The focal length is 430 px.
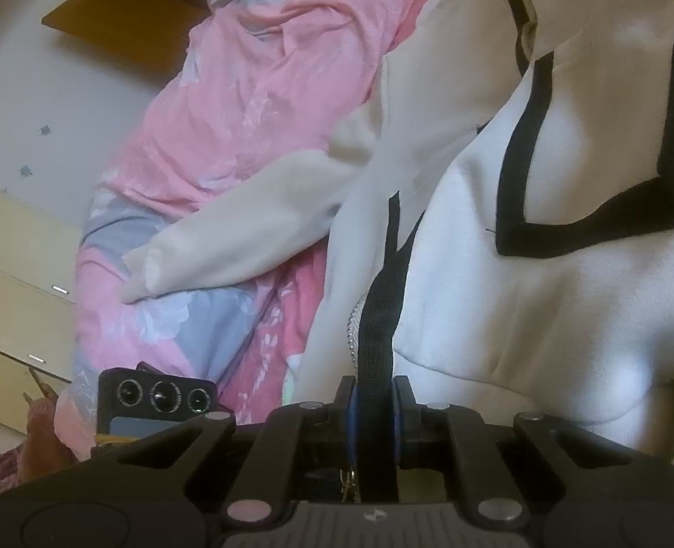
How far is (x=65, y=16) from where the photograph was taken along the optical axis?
6.043 ft

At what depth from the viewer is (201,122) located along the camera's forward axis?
0.677 m

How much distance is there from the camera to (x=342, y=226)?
0.413 metres

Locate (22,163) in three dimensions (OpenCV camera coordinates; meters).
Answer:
(-1.657, -0.579, 1.747)

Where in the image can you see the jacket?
(580, 164)

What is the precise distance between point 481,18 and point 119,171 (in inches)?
25.64

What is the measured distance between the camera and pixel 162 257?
0.592m

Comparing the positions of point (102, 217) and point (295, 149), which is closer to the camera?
point (295, 149)

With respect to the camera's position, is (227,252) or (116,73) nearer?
(227,252)

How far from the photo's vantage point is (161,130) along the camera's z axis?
2.306 feet

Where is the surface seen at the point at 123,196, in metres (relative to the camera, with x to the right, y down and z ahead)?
(-0.383, -0.138, 0.695)

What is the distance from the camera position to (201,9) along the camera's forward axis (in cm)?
216.3

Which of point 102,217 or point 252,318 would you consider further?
point 102,217

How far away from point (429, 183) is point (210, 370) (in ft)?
1.348

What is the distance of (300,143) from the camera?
21.92 inches

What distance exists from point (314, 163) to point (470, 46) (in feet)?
0.824

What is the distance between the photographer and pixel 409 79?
0.406 m
